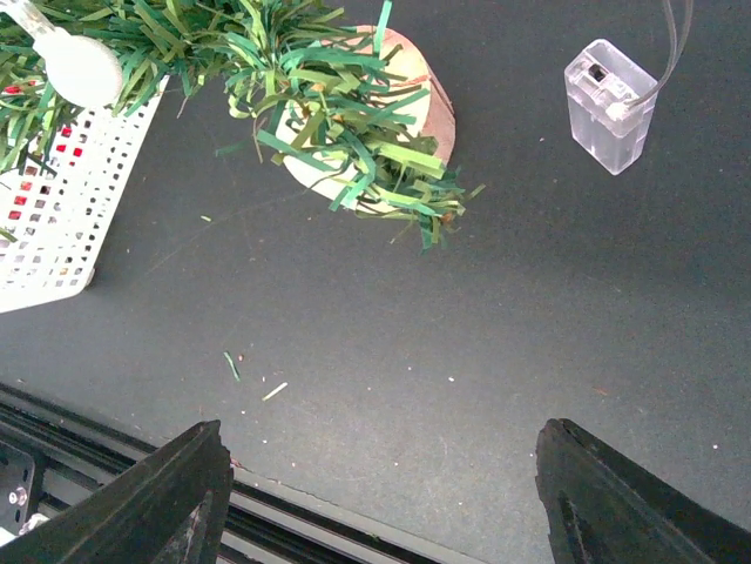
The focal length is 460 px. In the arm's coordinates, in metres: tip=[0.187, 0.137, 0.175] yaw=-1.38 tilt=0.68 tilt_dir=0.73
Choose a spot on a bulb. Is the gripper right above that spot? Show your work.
Bulb: pixel (85, 73)
Going straight down, the gripper lands at: (503, 377)
Error right in the image: about -0.061 m
Error up in the image: about 0.082 m
Image right, in the arm's axes = (cos(yaw), sin(yaw)) = (cos(-1.38), sin(-1.38)) = (0.190, -0.982)
Image up, in the arm's axes = (-sin(yaw), cos(yaw)) = (0.982, 0.190)
Move = error right * image right + error up * image up = -0.061 * (0.190, -0.982) + 0.082 * (0.982, 0.190) = (0.069, 0.075) m
New position = tip + move = (0.187, 0.137) + (0.069, 0.075) = (0.256, 0.212) m
Length of the move = sqrt(0.069^2 + 0.075^2) = 0.102 m
Lined up (within 0.02 m)? 0.102 >= 0.02, so no
